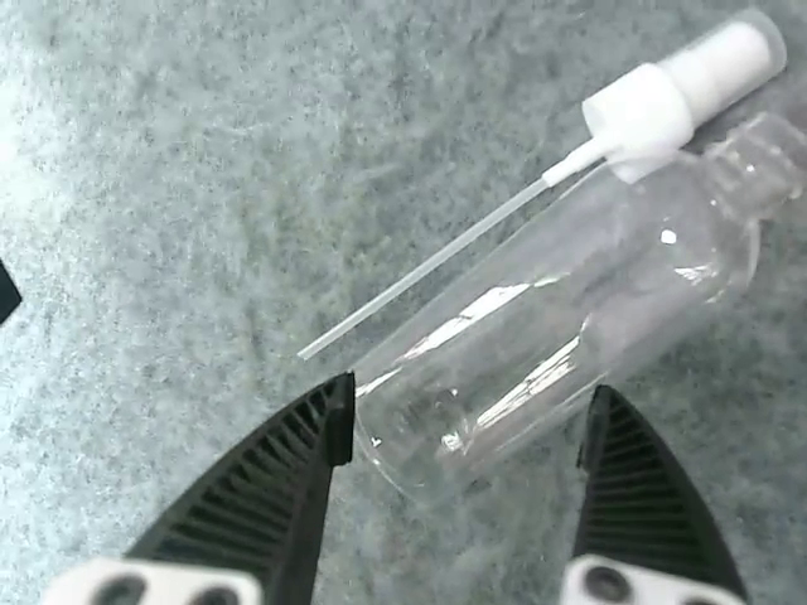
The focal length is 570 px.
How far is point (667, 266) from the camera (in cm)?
14.0
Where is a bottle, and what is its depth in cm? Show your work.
Pixel: (623, 265)
Endpoints: (529, 222), (641, 365)
Size in pixels = √((641 - 529)² + (365 - 222)²) = 182 px
Physical size ≈ 4.9 cm
Distance from the camera = focal length × physical size / size in pixels = 570 × 4.9 / 182 = 15.3 cm
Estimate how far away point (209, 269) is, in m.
0.216
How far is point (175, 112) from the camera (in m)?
0.243
